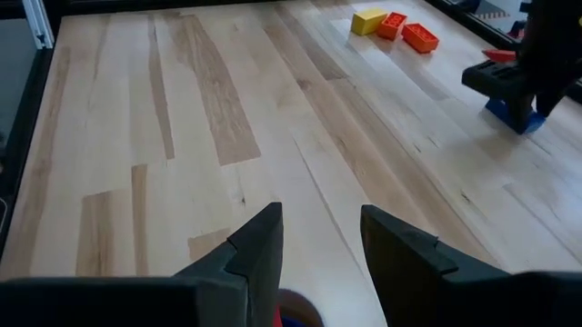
**How wide is the small square orange plastic brick near 421,39, for grasping purposes, in mm?**
40 mm

**Work out how long the small square orange plastic brick near 421,39 is. Use mm.**
67 mm

